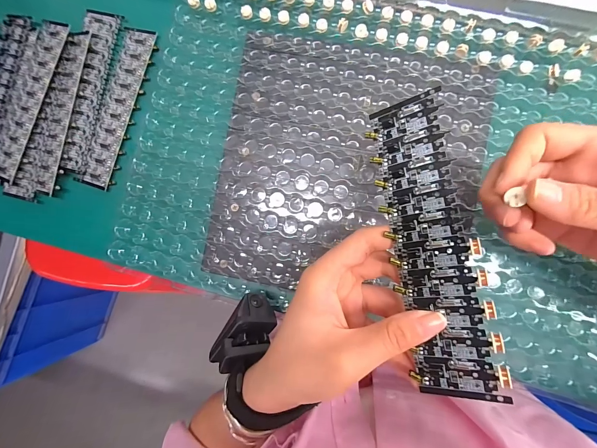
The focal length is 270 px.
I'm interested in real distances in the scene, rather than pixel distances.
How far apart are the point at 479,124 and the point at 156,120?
0.290 m

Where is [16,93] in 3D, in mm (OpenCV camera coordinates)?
(-286, -133, 279)

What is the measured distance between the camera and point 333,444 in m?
0.203

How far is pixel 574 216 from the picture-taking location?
0.428 ft

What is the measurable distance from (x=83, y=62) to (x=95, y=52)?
16 mm

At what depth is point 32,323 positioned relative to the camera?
72.3 cm

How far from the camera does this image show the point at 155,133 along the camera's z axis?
0.837ft

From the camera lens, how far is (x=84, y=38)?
10.78 inches

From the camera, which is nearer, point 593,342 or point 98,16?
point 593,342

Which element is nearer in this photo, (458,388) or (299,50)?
(458,388)

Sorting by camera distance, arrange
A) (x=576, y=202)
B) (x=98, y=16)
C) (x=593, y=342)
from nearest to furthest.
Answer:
(x=576, y=202)
(x=593, y=342)
(x=98, y=16)

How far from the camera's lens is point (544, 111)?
0.756ft

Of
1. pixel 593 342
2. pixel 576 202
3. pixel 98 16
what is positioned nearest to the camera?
pixel 576 202

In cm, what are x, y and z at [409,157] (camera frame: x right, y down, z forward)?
(6.5, -3.9, 16.1)

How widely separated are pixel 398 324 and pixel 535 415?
0.160 metres

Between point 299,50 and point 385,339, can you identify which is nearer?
point 385,339

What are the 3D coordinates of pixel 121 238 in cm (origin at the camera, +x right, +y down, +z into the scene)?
(-16.3, 1.3, 25.3)

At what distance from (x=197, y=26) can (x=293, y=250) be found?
9.00 inches

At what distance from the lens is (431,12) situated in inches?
9.55

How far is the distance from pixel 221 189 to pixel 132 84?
5.72 inches

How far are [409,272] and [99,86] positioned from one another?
336 mm

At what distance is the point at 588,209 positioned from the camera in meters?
0.128

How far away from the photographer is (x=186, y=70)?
0.259 metres
